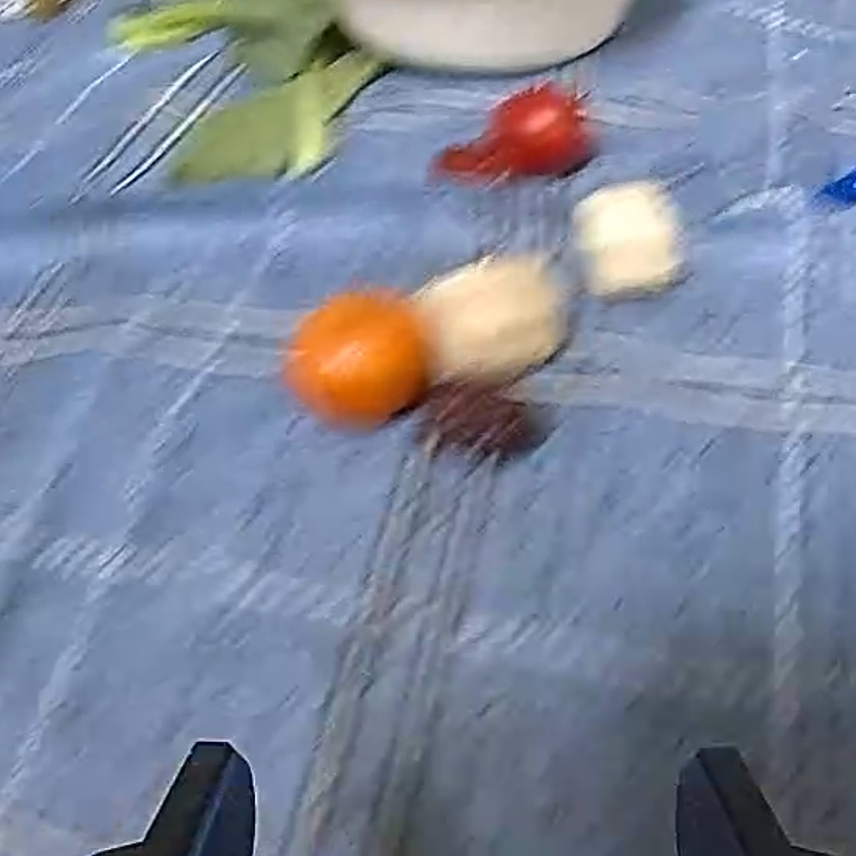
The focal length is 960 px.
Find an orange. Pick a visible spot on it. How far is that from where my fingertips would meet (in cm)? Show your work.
Where the fingertips would meet: pixel (466, 777), depth: about 12.9 cm
Orange: pixel (357, 362), depth: about 22.3 cm
Forward = object depth - fingertip depth = 22.3 - 12.9 = 9.4 cm
Right of the fingertips: about -2.5 cm
Down from the fingertips: about -7.2 cm
Straight-line distance = sqrt(forward^2 + right^2 + down^2) = sqrt(9.4^2 + (-2.5)^2 + (-7.2)^2) = 12.1 cm
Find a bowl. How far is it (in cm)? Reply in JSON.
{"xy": [417, 16], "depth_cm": 31.2}
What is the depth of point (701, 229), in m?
0.266
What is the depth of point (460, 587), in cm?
20.6
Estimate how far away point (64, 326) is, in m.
0.286
